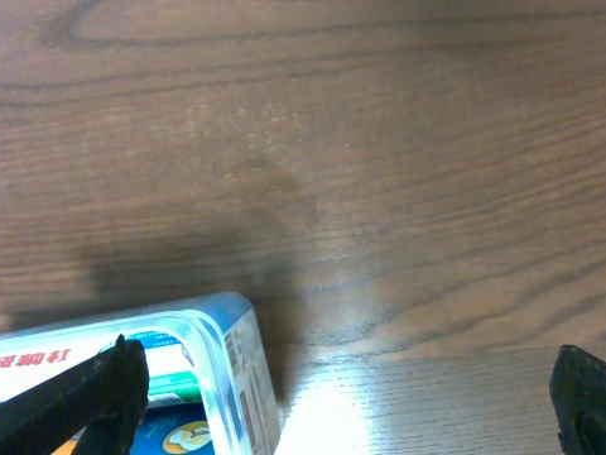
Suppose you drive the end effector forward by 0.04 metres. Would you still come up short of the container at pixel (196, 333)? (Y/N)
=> Y
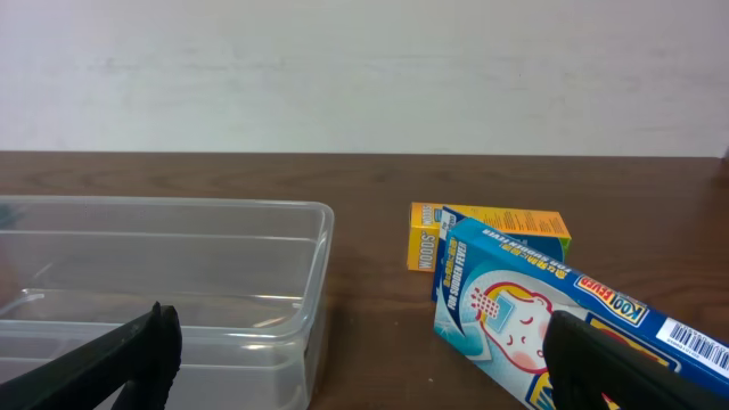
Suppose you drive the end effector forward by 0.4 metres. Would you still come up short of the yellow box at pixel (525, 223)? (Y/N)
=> N
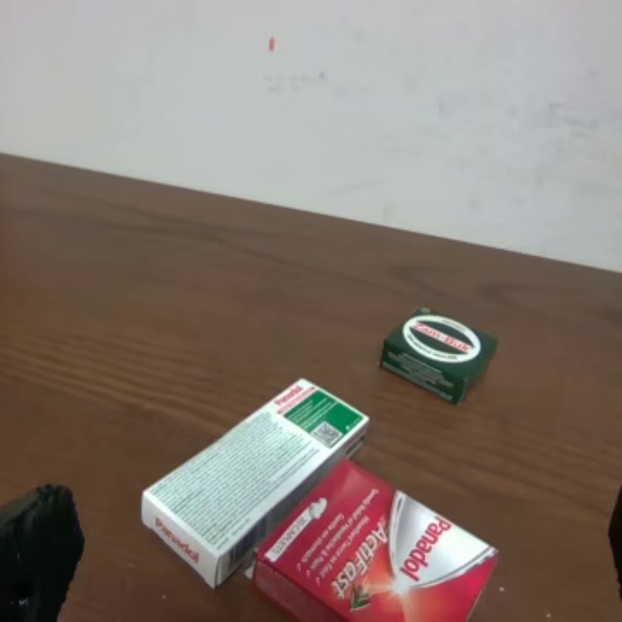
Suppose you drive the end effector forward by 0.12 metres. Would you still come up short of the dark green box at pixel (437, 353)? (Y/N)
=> Y
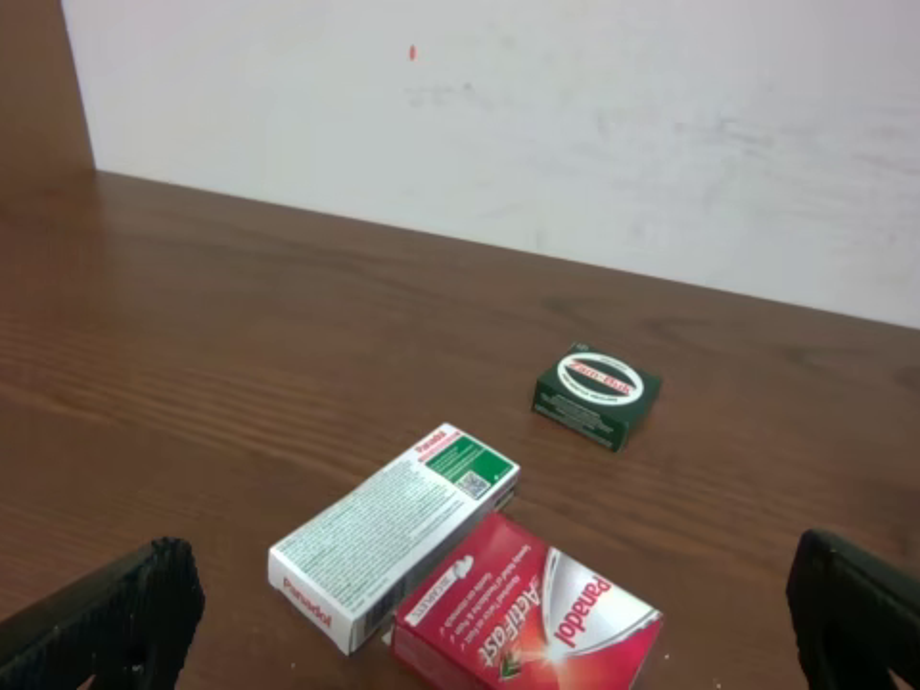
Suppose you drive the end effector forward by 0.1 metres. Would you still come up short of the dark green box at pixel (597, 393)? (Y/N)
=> Y
